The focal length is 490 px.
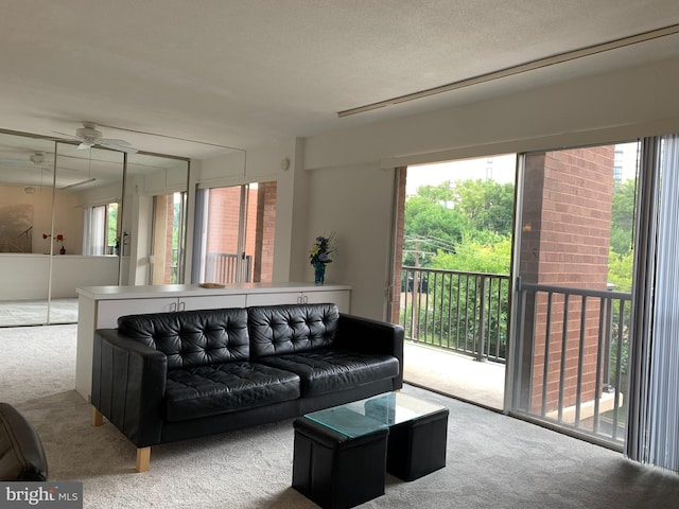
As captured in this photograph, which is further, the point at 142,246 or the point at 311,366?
the point at 142,246

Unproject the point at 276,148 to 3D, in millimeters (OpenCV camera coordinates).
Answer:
(-791, -1322, 6195)

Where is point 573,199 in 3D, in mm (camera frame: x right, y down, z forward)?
(1722, -402, 3641)

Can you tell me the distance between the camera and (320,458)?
2.42m

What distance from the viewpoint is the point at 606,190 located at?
3.46 metres

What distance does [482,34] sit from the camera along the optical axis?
2.86 m

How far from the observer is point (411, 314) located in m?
6.49

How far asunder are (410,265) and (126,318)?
4122 millimetres

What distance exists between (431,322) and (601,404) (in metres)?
2.84

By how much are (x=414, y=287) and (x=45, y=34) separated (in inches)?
187

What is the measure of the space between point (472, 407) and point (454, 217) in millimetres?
3010

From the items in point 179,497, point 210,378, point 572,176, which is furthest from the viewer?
point 572,176

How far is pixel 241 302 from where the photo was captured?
14.2ft

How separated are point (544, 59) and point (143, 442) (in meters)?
3.31

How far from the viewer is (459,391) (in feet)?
14.8

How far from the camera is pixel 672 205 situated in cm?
297

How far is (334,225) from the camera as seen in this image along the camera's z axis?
551 centimetres

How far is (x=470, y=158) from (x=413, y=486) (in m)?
2.65

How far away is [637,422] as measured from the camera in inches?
121

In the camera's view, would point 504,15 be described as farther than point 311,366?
No

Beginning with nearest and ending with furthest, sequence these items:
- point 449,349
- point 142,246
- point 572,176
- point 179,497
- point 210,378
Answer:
point 179,497 → point 210,378 → point 572,176 → point 449,349 → point 142,246

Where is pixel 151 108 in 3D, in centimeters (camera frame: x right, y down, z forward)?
(-187, -145, 492)

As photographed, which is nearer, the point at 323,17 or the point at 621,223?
the point at 323,17
